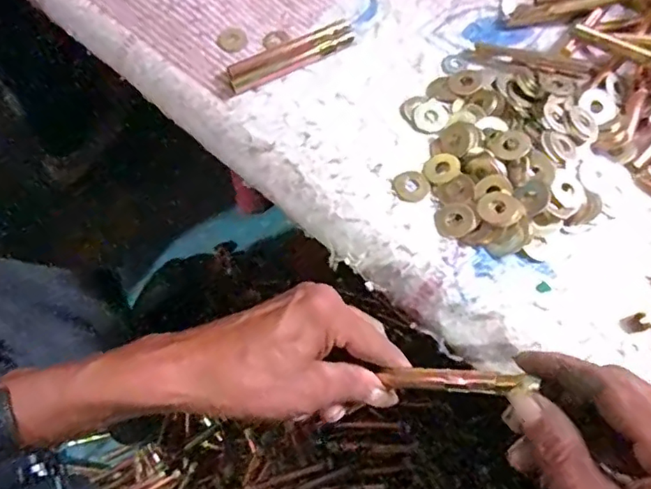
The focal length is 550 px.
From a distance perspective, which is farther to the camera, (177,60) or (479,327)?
(177,60)

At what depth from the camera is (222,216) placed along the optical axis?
2.955 ft

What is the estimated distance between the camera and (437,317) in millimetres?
365

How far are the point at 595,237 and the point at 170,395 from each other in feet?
0.96

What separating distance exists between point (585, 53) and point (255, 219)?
22.86 inches

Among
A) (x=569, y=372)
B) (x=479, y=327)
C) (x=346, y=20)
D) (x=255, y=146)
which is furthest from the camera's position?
(x=346, y=20)

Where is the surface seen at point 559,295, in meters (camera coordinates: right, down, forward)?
(0.150, 0.033, 0.364)

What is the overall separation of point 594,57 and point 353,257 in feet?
0.83

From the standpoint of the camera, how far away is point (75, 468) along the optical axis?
74.3 cm

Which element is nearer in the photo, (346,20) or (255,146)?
(255,146)

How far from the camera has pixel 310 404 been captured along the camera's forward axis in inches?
11.37

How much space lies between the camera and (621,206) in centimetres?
39.2

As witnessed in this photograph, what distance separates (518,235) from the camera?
368 mm

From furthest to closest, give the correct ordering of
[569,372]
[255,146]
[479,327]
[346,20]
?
[346,20] > [255,146] > [479,327] > [569,372]

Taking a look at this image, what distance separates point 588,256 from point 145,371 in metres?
0.29

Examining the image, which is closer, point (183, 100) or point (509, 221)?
point (509, 221)

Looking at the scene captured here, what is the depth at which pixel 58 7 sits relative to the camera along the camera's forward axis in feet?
1.50

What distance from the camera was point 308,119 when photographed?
0.41 metres

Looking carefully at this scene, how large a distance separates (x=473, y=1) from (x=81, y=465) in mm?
738

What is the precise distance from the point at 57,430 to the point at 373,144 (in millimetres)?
273

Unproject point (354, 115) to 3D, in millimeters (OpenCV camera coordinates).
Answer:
(22, -97, 418)

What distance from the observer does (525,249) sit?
37.4 centimetres

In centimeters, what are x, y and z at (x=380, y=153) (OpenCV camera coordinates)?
(4.0, -6.6, 40.2)
